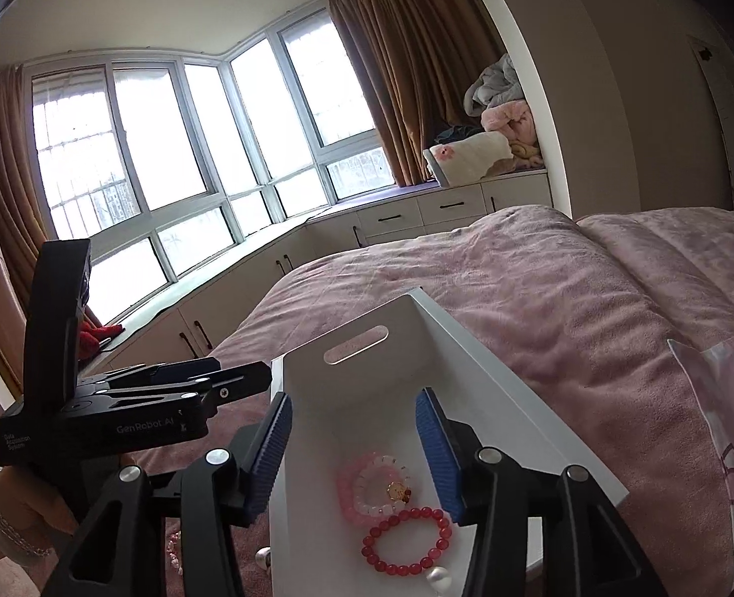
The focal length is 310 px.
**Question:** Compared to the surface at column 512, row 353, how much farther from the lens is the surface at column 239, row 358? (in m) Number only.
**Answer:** 0.226

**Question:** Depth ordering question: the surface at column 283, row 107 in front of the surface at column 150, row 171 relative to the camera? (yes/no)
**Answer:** no

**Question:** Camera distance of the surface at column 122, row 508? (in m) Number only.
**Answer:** 0.044

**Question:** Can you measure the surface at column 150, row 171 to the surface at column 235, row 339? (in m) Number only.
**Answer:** 1.659

